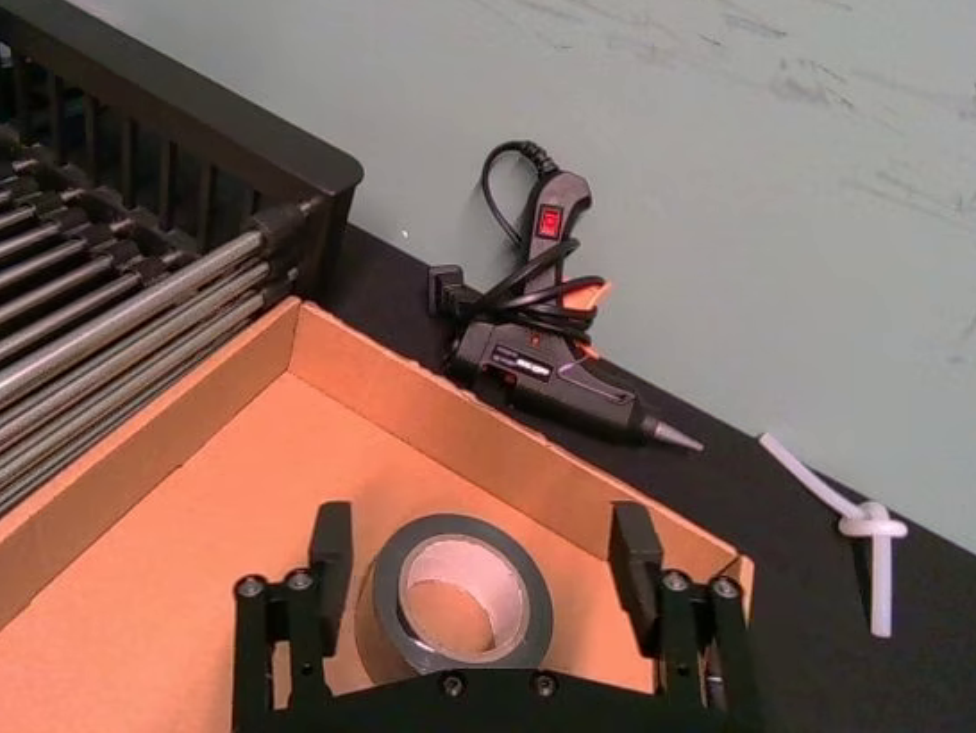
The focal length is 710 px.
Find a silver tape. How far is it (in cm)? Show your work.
Location: (463, 553)
Opposite edges: (360, 603), (545, 584)
Apparent size = √((545 − 360)² + (603 − 584)²) = 186 px
True size ≈ 6.0 cm
Distance = focal length × true size / apparent size = 710 × 6.0 / 186 = 22.9 cm
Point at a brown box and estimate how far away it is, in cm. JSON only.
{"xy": [83, 615], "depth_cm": 20.9}
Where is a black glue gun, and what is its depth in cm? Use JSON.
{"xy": [522, 329], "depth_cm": 32.1}
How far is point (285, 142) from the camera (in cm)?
28.4
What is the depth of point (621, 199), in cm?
33.0
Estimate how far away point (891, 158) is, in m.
0.273
